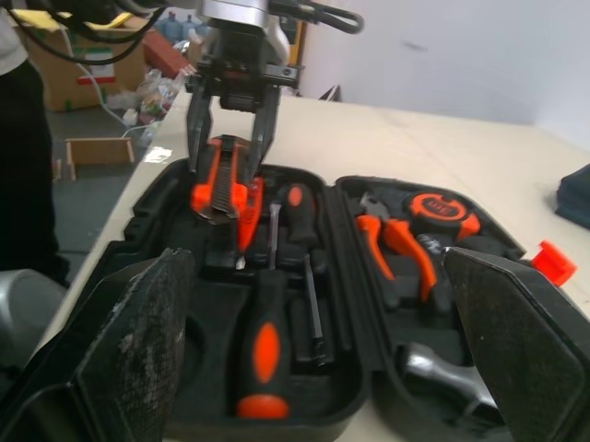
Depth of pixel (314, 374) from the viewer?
about 17.7 cm
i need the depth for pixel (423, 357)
about 17.7 cm
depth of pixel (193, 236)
about 25.1 cm
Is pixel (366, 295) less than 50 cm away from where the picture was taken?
yes
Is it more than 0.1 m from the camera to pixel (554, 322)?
no
